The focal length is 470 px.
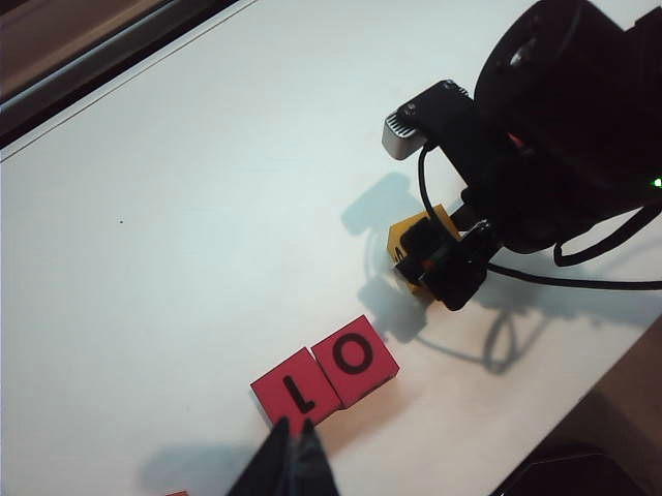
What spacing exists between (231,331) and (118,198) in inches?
7.65

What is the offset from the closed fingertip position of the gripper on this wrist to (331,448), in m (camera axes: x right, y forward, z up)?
(0.002, 0.295, -0.128)

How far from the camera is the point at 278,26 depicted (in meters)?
0.575

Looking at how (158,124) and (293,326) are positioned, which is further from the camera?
(158,124)

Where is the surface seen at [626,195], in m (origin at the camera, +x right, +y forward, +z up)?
(0.141, 0.233, 0.026)

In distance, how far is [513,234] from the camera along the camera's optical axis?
293mm

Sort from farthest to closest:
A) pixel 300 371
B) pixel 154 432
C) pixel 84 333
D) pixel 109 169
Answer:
pixel 109 169
pixel 84 333
pixel 154 432
pixel 300 371

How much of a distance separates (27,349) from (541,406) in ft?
1.513

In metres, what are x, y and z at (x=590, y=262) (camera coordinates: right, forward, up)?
(0.231, 0.436, -0.013)

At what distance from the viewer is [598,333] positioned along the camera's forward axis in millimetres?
413

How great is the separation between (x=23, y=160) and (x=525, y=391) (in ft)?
1.853

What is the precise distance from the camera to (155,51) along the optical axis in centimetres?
57.9

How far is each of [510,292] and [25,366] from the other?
449 millimetres

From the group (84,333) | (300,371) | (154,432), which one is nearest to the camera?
(300,371)

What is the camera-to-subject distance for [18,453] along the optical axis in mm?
402

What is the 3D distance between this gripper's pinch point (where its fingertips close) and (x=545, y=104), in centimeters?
17.9

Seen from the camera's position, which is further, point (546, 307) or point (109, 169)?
point (109, 169)

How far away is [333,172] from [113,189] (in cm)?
23.4

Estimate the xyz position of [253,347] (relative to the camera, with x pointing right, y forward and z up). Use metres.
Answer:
(-0.078, 0.426, -0.090)

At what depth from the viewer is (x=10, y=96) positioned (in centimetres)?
56.2

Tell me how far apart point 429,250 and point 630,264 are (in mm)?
244

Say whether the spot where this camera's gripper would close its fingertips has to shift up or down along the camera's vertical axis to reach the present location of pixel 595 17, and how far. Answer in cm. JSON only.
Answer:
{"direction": "up", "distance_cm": 13.2}

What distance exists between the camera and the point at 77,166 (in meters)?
0.513

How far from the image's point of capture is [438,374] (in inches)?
16.06

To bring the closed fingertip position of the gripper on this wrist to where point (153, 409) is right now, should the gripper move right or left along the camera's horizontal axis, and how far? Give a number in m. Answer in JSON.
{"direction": "left", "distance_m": 0.153}

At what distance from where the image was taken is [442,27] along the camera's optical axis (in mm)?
558
